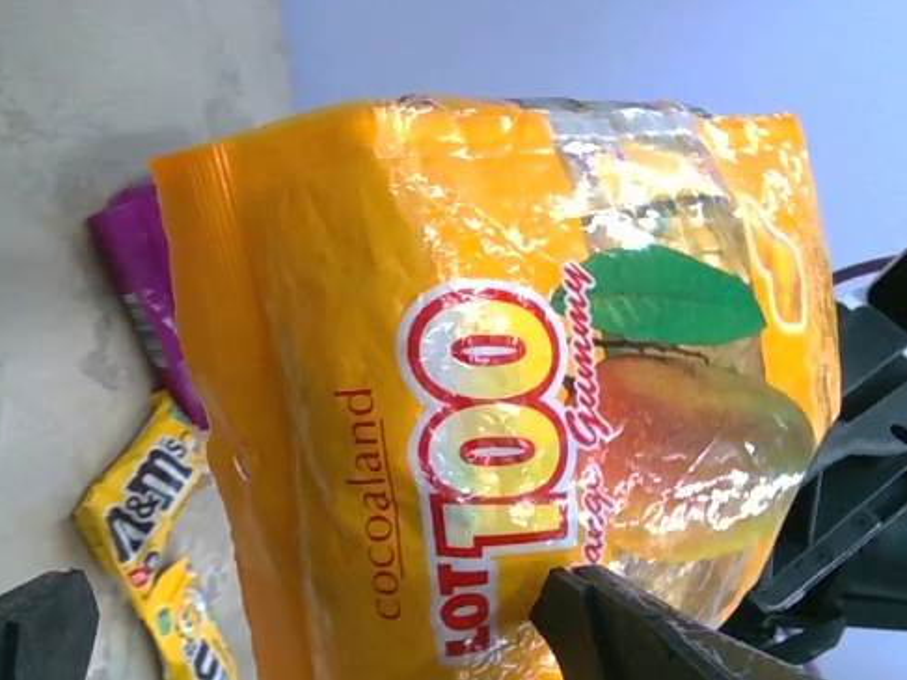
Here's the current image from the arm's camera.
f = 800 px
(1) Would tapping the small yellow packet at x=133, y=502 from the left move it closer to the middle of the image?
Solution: yes
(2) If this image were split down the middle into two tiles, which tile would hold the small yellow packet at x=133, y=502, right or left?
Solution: left
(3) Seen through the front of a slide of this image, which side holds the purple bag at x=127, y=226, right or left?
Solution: left
